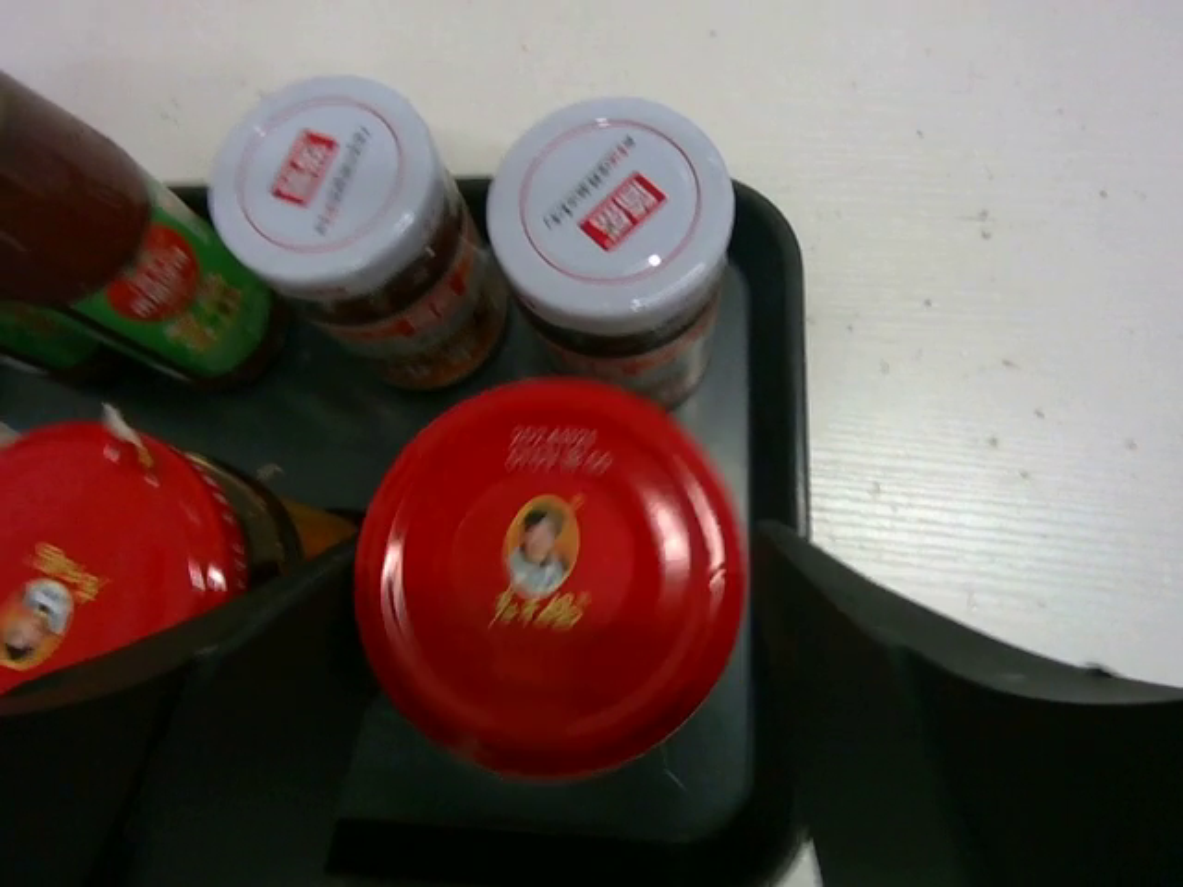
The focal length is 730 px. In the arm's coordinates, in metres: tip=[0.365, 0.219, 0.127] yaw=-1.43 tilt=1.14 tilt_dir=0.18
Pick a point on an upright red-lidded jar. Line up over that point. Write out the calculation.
Upright red-lidded jar: pixel (549, 573)
Where the gripper would land: (570, 544)
Gap right in the image ≈ 0.003 m
Gap up in the image ≈ -0.010 m
Image right, in the arm's axes = (cos(yaw), sin(yaw)) = (cos(-1.43), sin(-1.43)) = (0.140, -0.990)
Image up, in the arm's axes = (-sin(yaw), cos(yaw)) = (0.990, 0.140)
Move = gap right × image right + gap up × image up = 0.003 × (0.140, -0.990) + (-0.010) × (0.990, 0.140) = (-0.009, -0.004) m
Goal = tip + move = (0.365, 0.219) + (-0.009, -0.004) = (0.356, 0.215) m
Length of the move = √((-0.009)² + (-0.004)²) = 0.010 m
Lined up before the move (within 0.02 m)? 0.010 < 0.02, so yes
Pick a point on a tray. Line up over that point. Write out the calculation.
Tray: pixel (788, 370)
Where the gripper would land: (570, 544)
Gap right in the image ≈ 0.062 m
Gap up in the image ≈ 0.067 m
Image right, in the arm's axes = (cos(yaw), sin(yaw)) = (cos(-1.43), sin(-1.43)) = (0.140, -0.990)
Image up, in the arm's axes = (-sin(yaw), cos(yaw)) = (0.990, 0.140)
Move = gap right × image right + gap up × image up = 0.062 × (0.140, -0.990) + 0.067 × (0.990, 0.140) = (0.075, -0.052) m
Goal = tip + move = (0.365, 0.219) + (0.075, -0.052) = (0.440, 0.167) m
Length of the move = √(0.075² + (-0.052)²) = 0.091 m
Lined up before the move (within 0.02 m)? 0.091 ≥ 0.02, so no
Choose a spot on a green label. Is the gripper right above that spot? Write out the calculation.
Green label: pixel (176, 296)
Where the gripper would land: (570, 544)
Gap right in the image ≈ -0.127 m
Gap up in the image ≈ 0.085 m
Image right, in the arm's axes = (cos(yaw), sin(yaw)) = (cos(-1.43), sin(-1.43)) = (0.140, -0.990)
Image up, in the arm's axes = (-sin(yaw), cos(yaw)) = (0.990, 0.140)
Move = gap right × image right + gap up × image up = -0.127 × (0.140, -0.990) + 0.085 × (0.990, 0.140) = (0.066, 0.138) m
Goal = tip + move = (0.365, 0.219) + (0.066, 0.138) = (0.431, 0.357) m
Length of the move = √(0.066² + 0.138²) = 0.153 m
Lined up (within 0.02 m)? 0.153 ≥ 0.02, so no
